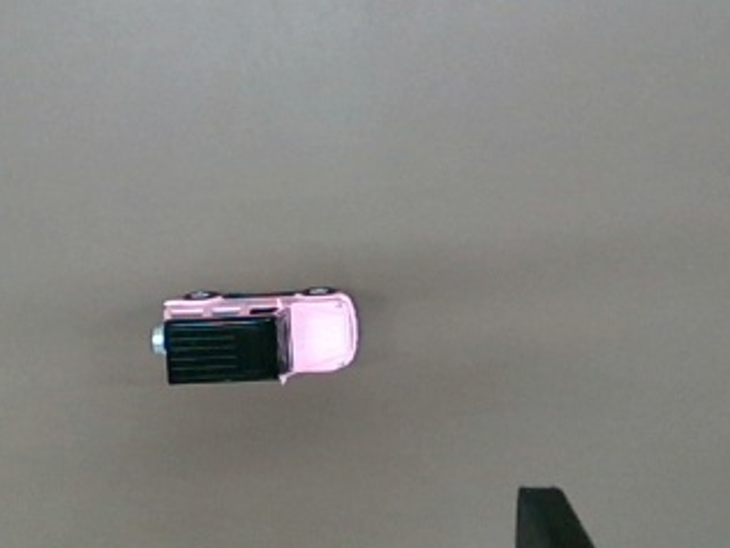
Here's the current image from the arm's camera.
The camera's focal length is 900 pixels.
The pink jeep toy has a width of 5.5 centimeters.
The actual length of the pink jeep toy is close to 12.9 centimeters.
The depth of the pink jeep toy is 56.0 centimeters.
